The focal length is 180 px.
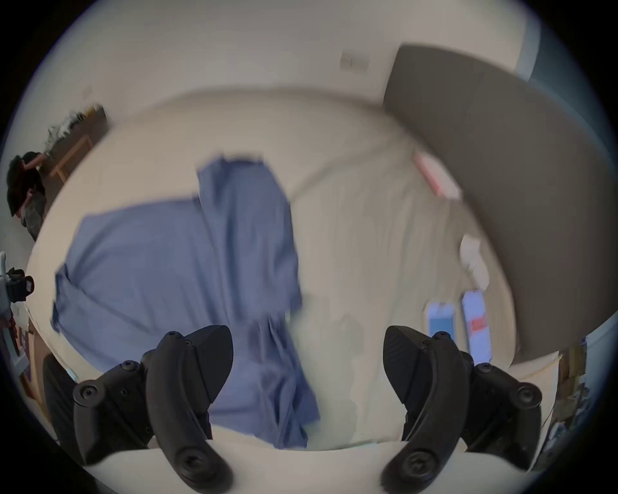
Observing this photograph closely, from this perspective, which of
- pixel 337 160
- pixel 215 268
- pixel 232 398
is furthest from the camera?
pixel 337 160

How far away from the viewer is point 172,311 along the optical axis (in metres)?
0.221

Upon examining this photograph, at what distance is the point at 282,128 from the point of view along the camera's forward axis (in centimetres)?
52.1

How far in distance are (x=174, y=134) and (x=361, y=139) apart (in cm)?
70.2

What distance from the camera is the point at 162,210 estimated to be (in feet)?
1.008

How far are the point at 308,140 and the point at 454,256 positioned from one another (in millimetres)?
517

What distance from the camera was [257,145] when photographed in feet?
1.474

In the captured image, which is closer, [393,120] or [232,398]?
[232,398]

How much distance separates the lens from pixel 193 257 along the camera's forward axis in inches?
10.66

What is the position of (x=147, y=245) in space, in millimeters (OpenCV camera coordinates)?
(-314, -4, 264)

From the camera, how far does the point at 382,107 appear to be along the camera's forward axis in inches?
35.71

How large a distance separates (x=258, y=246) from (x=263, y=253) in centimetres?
1.7

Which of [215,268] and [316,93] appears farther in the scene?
[316,93]

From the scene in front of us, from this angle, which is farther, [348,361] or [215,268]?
[215,268]

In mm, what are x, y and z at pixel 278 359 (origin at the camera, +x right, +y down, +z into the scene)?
(-40, 146, 208)

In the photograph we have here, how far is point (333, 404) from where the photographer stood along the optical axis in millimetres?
193

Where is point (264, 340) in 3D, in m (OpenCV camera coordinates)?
(-0.060, 0.124, 0.219)

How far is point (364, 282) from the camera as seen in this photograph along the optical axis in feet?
0.957

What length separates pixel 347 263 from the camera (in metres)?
0.305

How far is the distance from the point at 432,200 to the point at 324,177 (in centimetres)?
32.2

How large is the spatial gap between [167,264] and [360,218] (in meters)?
0.375

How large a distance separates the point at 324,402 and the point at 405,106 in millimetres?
1186

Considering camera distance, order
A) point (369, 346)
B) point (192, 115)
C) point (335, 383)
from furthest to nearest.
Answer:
point (192, 115) > point (369, 346) > point (335, 383)
